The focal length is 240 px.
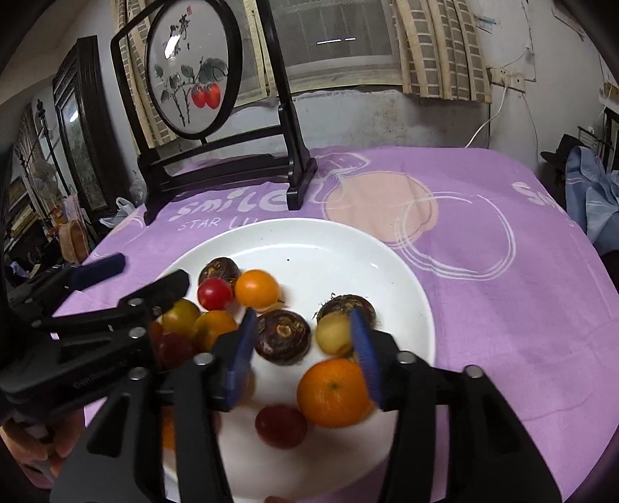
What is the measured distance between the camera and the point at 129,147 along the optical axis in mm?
1088

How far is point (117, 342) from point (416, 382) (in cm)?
10.7

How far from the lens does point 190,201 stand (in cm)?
44.0

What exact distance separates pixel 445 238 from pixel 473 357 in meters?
0.130

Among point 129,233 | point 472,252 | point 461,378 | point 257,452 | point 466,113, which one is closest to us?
point 461,378

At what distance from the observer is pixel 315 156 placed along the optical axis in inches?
18.28

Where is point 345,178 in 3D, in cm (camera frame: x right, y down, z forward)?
(6.0, -11.6, 35.4)

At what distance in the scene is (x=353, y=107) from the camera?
2.621ft

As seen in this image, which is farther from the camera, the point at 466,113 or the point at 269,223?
the point at 466,113

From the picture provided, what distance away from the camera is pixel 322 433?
0.376 ft

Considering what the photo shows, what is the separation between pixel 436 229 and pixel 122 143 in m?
1.713

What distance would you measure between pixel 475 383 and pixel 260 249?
0.752 ft

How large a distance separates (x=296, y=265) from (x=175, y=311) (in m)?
0.123

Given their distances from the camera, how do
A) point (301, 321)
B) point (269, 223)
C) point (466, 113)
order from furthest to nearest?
1. point (466, 113)
2. point (269, 223)
3. point (301, 321)

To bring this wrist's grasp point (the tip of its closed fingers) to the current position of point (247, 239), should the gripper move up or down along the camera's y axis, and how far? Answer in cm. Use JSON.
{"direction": "up", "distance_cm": 5.1}

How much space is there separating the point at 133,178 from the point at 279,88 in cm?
147.6

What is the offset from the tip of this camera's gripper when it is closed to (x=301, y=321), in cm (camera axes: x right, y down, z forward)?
(-0.4, 1.3, 3.7)

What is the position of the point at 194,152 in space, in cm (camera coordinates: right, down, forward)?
(-21.0, -18.8, 38.1)

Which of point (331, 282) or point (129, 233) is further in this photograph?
point (129, 233)

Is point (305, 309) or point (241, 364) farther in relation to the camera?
point (305, 309)

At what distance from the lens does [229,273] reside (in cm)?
21.2

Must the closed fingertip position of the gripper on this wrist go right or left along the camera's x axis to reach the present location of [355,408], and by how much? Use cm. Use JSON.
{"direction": "right", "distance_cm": 2.5}

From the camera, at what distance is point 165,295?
11.1 centimetres

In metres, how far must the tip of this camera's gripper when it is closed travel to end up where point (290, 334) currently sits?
0.034

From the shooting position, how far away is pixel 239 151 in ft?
3.285

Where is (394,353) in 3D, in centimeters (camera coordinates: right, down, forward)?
(3.3, 3.8, 7.9)

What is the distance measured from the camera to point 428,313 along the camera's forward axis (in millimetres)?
138
